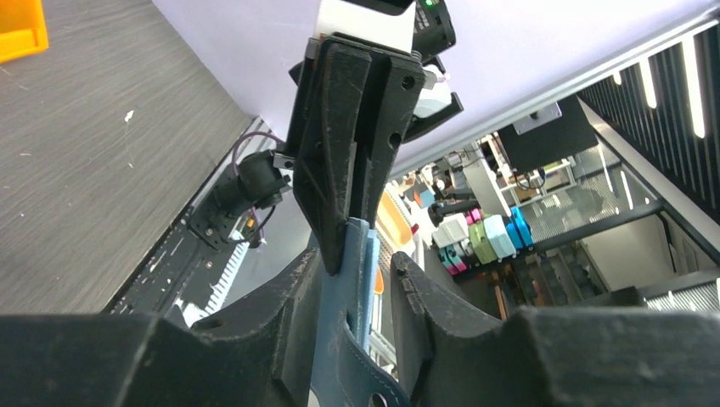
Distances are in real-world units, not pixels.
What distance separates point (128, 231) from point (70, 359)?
536mm

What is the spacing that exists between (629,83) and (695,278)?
224.7 centimetres

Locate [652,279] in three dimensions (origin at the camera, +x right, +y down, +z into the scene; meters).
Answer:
(3.358, 0.843, 4.158)

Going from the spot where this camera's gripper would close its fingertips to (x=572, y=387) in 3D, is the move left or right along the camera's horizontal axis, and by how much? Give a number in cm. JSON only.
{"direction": "right", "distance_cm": 2.0}

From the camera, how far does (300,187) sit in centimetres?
23.4

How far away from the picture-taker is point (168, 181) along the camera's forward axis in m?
0.579

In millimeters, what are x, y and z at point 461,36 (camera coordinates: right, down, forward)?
(206, -342, 737)

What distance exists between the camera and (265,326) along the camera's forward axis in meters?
0.067

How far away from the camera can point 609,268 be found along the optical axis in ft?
14.414

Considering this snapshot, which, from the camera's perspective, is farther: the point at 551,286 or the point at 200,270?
the point at 551,286

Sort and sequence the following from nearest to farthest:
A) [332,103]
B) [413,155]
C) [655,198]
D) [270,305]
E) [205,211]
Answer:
[270,305], [332,103], [205,211], [413,155], [655,198]

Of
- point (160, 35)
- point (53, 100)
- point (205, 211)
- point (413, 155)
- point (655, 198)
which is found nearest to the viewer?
point (53, 100)

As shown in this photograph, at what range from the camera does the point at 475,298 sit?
4983 mm

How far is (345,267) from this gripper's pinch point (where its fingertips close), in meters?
0.043

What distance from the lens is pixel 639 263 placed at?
14.005ft

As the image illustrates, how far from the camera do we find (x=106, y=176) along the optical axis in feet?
1.610

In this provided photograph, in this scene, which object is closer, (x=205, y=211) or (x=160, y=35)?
(x=205, y=211)

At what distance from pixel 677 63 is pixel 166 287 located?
4.434 metres

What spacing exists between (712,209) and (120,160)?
5.118 meters

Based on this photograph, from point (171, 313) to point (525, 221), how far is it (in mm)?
4721

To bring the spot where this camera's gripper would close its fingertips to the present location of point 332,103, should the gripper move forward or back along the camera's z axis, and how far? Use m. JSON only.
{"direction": "forward", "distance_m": 0.042}

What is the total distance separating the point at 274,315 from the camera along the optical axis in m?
0.077

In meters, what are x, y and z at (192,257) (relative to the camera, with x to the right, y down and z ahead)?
(-0.255, 0.078, 0.557)

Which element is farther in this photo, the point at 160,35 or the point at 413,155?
the point at 413,155

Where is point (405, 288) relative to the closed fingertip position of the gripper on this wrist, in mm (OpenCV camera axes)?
(14, 4, -53)

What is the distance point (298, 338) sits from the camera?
0.279 feet

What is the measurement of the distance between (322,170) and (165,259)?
0.406 metres
